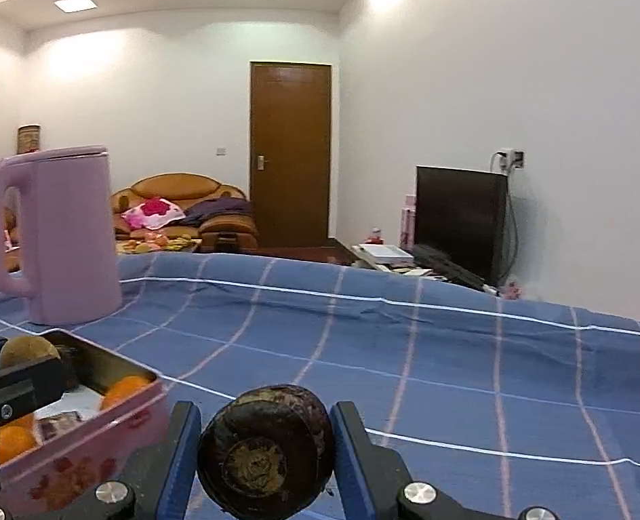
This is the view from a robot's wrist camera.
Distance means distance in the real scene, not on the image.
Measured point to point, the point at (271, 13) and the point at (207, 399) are 4.73 metres apart.
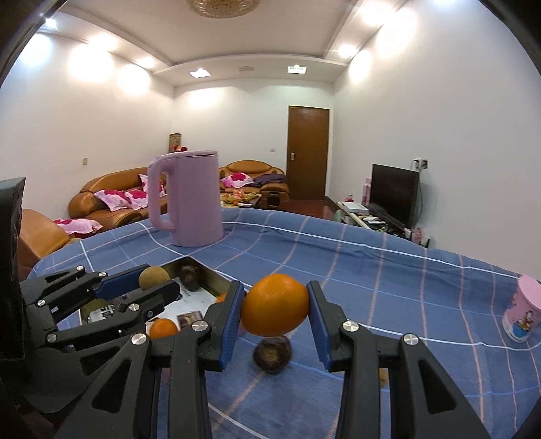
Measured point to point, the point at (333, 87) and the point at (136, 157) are 4.21 metres apart.
